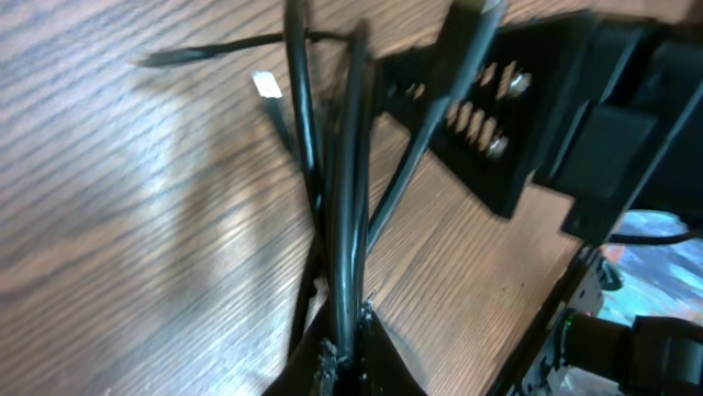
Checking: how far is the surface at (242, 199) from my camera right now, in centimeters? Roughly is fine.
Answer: 24 cm
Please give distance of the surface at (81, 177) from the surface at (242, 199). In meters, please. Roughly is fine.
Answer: 0.09 m
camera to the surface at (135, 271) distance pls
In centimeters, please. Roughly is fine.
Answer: 21 cm
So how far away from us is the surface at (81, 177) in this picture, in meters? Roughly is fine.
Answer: 0.19 m
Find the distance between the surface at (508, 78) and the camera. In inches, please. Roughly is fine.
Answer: 4 in
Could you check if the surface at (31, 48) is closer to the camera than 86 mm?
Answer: no
